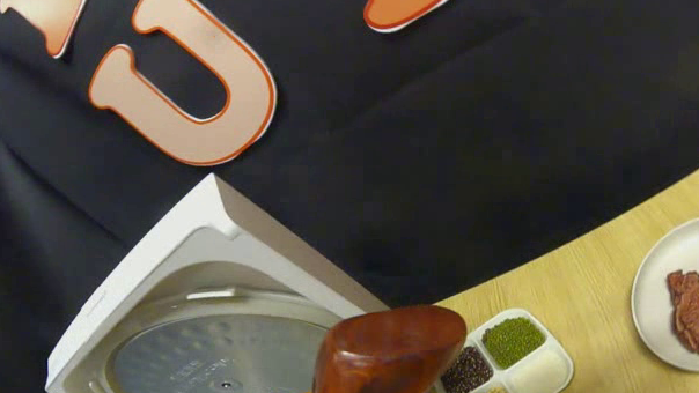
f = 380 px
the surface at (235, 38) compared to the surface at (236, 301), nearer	the surface at (236, 301)
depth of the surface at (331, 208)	0.528 meters
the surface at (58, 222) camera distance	0.555 meters
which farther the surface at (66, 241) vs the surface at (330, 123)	the surface at (66, 241)
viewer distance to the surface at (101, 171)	0.504 meters
